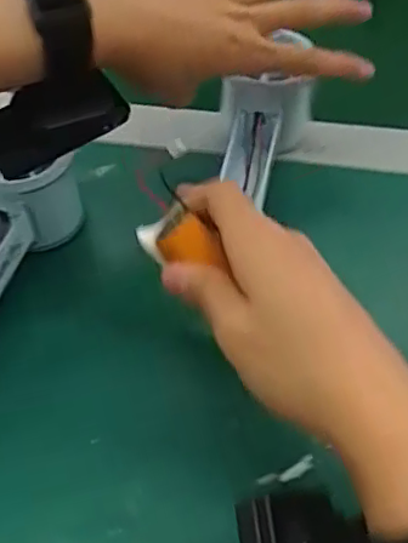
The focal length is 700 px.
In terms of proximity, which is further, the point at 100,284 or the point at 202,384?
the point at 100,284

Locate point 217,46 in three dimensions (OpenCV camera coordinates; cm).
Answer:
(0.7, -11.3, 34.3)

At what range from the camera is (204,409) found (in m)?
0.34

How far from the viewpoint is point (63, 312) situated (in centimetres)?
38.7

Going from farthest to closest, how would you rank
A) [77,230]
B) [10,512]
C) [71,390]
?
[77,230] > [71,390] > [10,512]

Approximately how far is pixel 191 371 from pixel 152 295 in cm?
5.1

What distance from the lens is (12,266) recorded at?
36.6cm

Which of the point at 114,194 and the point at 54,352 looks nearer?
the point at 54,352

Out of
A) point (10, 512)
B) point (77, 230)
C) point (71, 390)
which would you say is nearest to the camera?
point (10, 512)

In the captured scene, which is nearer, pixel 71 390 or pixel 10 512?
pixel 10 512

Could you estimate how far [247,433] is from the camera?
335mm

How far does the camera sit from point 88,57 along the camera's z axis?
12.02 inches

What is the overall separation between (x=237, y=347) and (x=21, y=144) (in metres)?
0.15

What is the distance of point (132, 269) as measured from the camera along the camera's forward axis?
397 mm

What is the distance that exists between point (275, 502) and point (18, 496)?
0.453 ft

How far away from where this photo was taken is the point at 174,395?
1.152ft

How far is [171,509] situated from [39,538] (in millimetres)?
60

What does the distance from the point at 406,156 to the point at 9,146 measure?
0.835 ft

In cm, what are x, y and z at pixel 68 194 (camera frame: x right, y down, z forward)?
(-7.7, -4.4, 39.4)

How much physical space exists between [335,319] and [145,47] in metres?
0.16

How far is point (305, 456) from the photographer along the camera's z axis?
32.8cm

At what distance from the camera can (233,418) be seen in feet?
1.11

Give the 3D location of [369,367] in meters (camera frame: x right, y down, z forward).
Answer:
(0.057, 0.033, 0.252)
